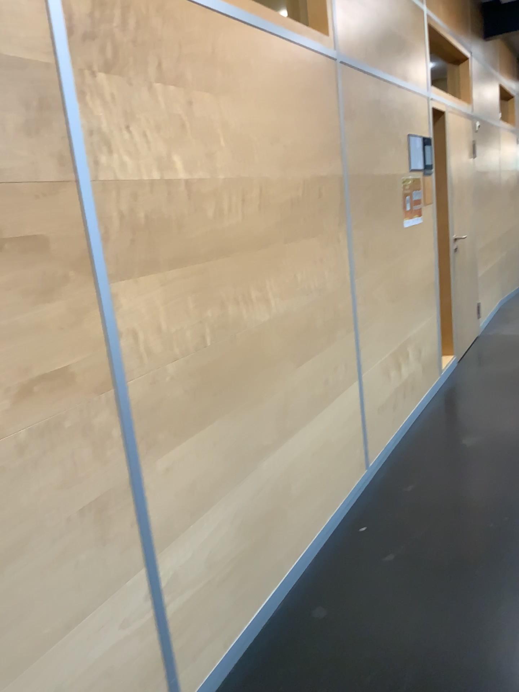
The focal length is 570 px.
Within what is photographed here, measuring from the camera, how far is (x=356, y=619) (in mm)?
2025

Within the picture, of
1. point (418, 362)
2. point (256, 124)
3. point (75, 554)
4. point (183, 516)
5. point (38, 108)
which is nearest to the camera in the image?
point (38, 108)

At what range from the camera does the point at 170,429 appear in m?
1.62

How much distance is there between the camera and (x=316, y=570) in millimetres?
2318

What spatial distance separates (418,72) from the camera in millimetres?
3811

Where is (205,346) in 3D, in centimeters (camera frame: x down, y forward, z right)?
(2, 177, -16)

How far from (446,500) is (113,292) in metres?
2.04

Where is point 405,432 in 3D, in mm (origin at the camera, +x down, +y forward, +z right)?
(592, 3611, 925)

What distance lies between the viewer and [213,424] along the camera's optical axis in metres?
1.81

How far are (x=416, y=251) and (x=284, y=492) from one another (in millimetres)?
2270

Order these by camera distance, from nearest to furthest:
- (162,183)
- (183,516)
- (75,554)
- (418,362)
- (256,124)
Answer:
(75,554)
(162,183)
(183,516)
(256,124)
(418,362)

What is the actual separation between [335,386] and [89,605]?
1.55 meters

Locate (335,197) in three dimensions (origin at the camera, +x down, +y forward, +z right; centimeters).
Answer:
(-64, 262, 35)

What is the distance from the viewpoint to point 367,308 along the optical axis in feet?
9.96

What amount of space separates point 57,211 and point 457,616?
183 centimetres

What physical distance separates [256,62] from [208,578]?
1725 millimetres

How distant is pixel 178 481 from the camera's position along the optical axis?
5.44ft

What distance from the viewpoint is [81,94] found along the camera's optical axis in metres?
1.31

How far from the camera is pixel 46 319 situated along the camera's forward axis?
4.08 feet

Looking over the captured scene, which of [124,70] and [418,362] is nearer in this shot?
[124,70]

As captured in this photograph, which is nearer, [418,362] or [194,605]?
[194,605]

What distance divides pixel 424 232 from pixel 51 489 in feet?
11.4

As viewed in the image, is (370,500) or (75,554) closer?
(75,554)
